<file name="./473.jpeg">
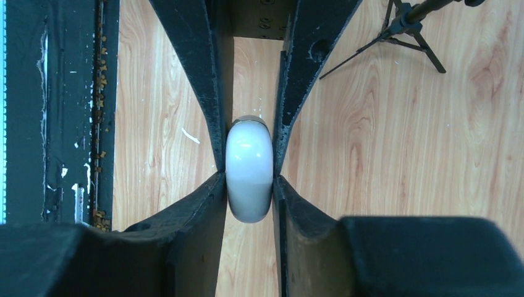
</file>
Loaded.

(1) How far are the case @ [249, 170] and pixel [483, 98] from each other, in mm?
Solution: 459 millimetres
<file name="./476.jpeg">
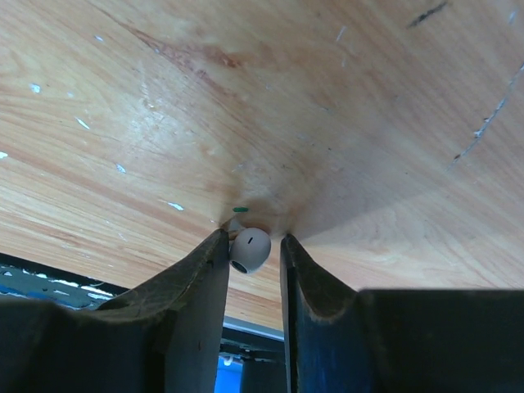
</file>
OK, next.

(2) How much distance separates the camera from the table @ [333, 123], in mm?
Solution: 89 millimetres
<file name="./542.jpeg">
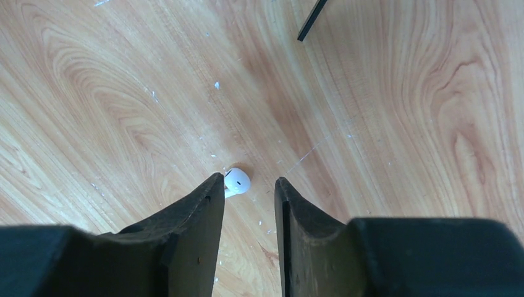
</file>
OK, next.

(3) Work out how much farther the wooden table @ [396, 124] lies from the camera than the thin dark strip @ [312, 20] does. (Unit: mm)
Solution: 25 millimetres
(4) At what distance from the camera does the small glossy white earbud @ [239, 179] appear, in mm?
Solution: 184 millimetres
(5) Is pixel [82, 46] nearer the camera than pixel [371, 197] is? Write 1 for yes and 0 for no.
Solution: 1
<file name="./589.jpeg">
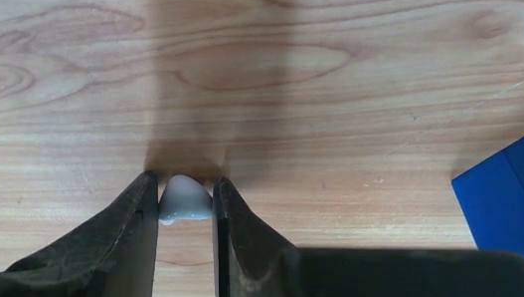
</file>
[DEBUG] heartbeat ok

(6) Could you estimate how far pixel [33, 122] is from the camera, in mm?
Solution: 124 millimetres
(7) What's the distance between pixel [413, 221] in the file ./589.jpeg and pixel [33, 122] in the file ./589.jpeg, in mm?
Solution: 140 millimetres
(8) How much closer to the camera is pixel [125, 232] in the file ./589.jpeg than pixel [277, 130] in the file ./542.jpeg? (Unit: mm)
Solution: 80 millimetres
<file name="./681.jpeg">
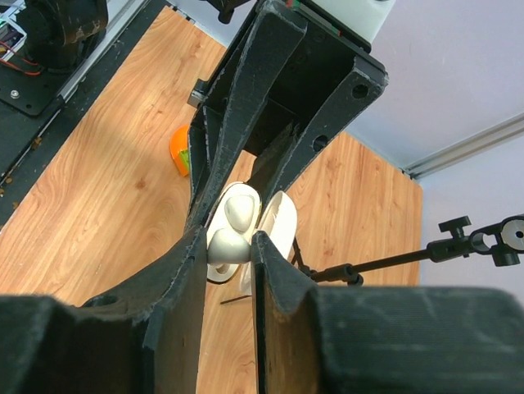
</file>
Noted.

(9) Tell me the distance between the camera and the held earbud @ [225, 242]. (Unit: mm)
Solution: 138 millimetres
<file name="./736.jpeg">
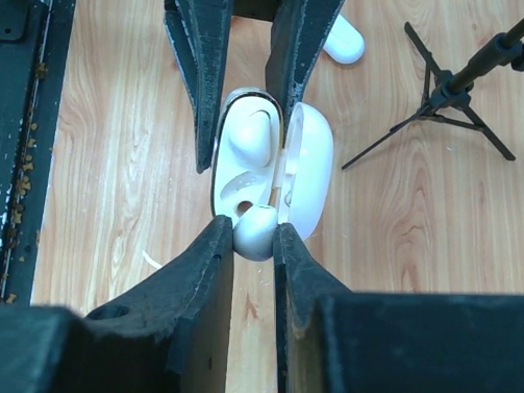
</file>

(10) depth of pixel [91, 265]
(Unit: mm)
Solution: 427 millimetres
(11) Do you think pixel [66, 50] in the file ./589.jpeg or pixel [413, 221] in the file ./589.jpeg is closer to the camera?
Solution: pixel [66, 50] in the file ./589.jpeg
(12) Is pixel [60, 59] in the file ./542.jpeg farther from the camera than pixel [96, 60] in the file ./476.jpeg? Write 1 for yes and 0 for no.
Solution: 1
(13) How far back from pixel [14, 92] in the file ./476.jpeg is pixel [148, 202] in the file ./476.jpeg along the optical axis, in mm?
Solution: 43 millimetres
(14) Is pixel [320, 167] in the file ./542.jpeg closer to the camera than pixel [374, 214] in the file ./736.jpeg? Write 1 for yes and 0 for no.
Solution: 1
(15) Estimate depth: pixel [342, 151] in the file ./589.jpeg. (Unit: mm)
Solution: 139 millimetres
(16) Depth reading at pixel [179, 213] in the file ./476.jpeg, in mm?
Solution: 141 millimetres
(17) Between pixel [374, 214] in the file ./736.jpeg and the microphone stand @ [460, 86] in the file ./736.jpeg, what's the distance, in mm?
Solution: 147 millimetres
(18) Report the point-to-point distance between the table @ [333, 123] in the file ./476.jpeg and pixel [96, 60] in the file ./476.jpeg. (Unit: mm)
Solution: 58 millimetres
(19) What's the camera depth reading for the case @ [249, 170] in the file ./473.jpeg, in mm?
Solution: 118 millimetres
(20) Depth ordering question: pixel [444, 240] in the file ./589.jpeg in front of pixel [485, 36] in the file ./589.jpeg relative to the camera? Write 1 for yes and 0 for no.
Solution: 0
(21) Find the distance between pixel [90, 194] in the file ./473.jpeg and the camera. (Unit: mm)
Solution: 395 millimetres
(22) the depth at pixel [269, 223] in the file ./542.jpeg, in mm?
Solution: 203 millimetres
